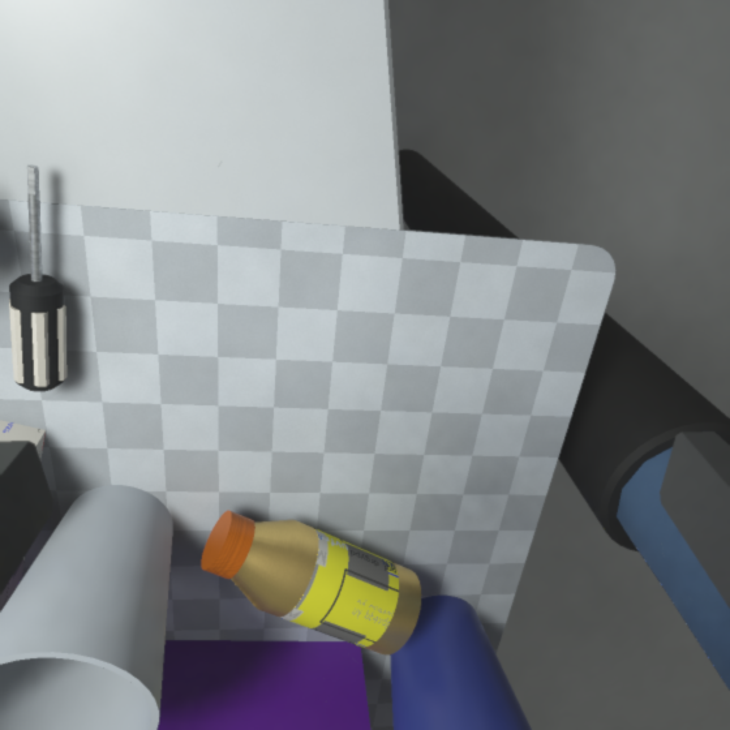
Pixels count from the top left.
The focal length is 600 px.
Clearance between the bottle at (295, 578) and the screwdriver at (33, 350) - 9.8 centimeters
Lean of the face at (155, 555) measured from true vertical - 6°
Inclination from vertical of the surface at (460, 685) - 6°
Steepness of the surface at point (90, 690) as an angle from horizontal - 84°
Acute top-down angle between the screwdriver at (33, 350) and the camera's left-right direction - 78°
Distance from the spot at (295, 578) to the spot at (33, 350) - 15.4 centimeters
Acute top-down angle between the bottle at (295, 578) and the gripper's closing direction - 35°
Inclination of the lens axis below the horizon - 61°
